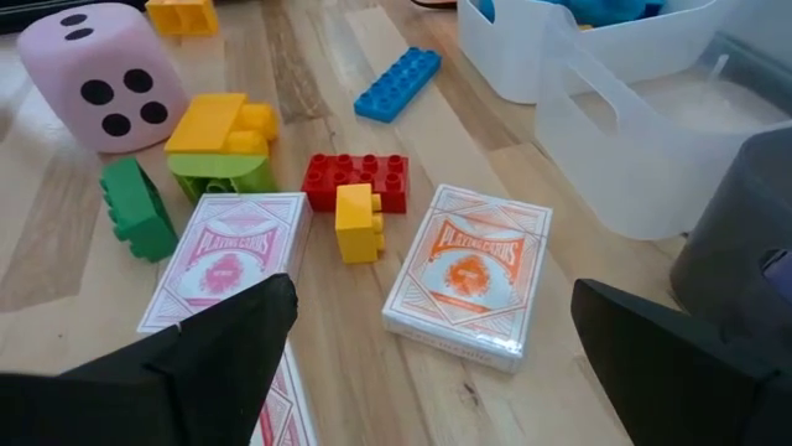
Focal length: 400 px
<question>To start with the leftmost of the two items in the image, which should the arm pick up, the green block at <139, 216> or the small yellow block at <359, 205>?</question>
<answer>The green block.</answer>
<question>Taking horizontal pixel position as a number rising toward the right, does the small yellow block at <359, 205> score higher than the green block at <139, 216>?</question>
<answer>Yes.</answer>
<question>If your eyes travel down the frame, which of the green block at <139, 216> or the blue block at <384, 99> is the final one they meet?</question>
<answer>The green block.</answer>
